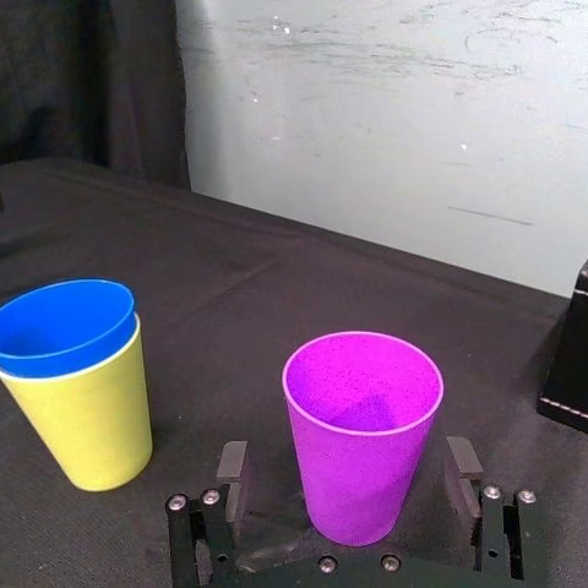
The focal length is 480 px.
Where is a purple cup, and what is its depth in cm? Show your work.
Pixel: (361, 391)
Edge pixels: (353, 332), (390, 529)
Apparent size = √((390 - 353)² + (529 - 332)²) = 200 px
Physical size ≈ 9.1 cm
Depth = focal length · physical size / apparent size = 480 · 9.1 / 200 = 21.8 cm
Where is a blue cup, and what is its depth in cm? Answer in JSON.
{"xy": [64, 327], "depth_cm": 24.5}
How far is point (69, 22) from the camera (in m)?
0.723
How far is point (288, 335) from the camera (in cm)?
35.9
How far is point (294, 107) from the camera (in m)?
0.809
